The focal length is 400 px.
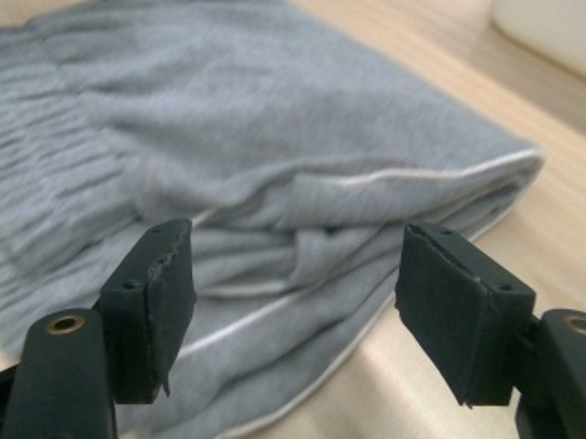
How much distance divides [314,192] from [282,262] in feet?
0.088

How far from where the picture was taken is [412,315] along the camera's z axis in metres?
0.091

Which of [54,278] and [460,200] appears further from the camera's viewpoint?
[460,200]

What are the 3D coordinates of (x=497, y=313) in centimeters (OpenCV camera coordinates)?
(3.4, 1.6, 7.0)

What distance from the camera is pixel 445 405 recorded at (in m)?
0.130

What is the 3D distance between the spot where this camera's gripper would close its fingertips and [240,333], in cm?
3.2

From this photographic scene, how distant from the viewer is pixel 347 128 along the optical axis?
17.5cm

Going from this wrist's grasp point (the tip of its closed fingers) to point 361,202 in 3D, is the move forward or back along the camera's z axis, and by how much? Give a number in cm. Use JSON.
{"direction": "forward", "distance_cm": 3.1}

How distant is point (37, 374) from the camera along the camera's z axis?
5.2 centimetres

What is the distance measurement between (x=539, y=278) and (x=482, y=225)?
2.7cm

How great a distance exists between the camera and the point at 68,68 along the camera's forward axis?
0.690 feet

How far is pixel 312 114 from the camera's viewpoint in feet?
0.577

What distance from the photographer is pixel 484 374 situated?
0.073 meters

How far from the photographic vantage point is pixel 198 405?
10.4 cm

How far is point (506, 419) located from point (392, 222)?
0.236ft

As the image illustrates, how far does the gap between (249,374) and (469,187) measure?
0.342ft

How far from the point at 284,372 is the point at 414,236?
0.220 feet

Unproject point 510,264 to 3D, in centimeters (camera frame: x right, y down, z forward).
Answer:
(8.2, 1.7, 15.9)

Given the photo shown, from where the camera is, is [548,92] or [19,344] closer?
[19,344]

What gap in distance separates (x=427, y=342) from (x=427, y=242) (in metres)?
0.021

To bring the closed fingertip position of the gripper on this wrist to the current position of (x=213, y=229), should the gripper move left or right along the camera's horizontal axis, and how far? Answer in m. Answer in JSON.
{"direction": "left", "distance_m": 0.029}

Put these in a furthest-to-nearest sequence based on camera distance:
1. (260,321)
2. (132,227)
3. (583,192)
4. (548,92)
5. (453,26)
(453,26)
(548,92)
(583,192)
(132,227)
(260,321)

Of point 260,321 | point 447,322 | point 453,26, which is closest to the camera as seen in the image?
point 447,322

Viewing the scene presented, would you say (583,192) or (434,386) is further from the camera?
(583,192)

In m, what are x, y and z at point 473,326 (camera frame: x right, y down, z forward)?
(0.031, 0.019, 0.072)

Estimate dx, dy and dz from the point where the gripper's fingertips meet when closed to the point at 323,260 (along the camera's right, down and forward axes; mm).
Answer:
(11, 8, 25)

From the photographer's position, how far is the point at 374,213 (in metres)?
0.145
